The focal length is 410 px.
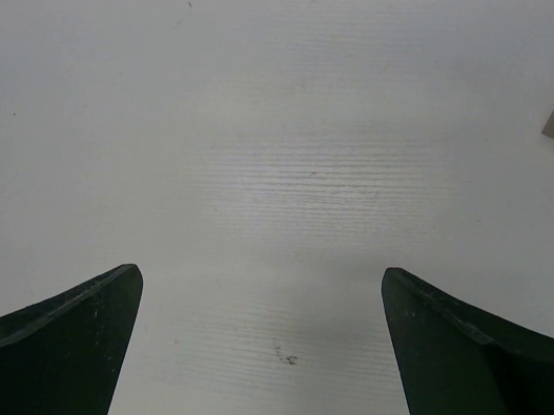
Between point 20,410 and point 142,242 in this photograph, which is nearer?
point 20,410

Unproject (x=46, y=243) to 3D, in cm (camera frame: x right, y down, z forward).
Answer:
(-17.9, 2.8, 31.7)

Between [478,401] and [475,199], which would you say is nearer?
[478,401]

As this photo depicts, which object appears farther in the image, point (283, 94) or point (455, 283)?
point (283, 94)

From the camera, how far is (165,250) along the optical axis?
0.983ft

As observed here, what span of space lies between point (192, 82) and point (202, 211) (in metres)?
0.096

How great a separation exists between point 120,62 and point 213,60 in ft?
0.245

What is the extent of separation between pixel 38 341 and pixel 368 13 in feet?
0.932

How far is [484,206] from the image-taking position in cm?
26.7

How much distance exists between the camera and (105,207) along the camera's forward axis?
1.018ft

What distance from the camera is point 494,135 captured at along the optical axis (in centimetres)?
26.9

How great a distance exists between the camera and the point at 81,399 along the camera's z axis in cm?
10.3

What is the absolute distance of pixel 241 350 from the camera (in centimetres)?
28.6

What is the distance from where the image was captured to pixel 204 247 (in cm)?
29.5

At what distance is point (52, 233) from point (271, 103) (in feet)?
0.645

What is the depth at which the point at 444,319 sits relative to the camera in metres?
0.094

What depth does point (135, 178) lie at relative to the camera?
12.11 inches

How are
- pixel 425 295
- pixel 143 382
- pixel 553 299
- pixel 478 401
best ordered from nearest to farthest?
pixel 478 401, pixel 425 295, pixel 553 299, pixel 143 382

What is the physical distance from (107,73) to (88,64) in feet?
0.060

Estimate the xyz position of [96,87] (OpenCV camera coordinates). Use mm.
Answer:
(-139, -92, 319)

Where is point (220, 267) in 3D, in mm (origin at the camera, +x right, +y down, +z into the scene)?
(-40, 43, 292)

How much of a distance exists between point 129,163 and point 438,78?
22.7 centimetres

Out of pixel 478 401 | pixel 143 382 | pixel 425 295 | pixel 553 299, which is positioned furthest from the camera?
pixel 143 382
